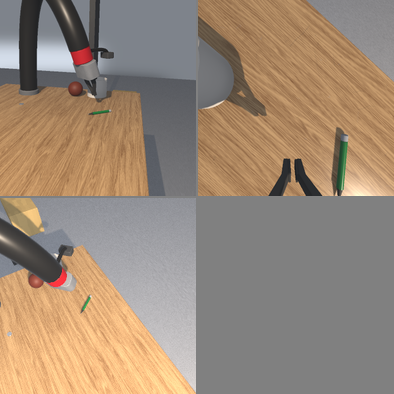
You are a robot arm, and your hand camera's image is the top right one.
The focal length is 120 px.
Moving straight along its axis, the tool tip reaches the level of the pen located at column 342, row 163 after 3.2 cm.
The end effector points straight at the pen located at column 342, row 163 after shifting 7.4 cm to the right and 3.4 cm down.
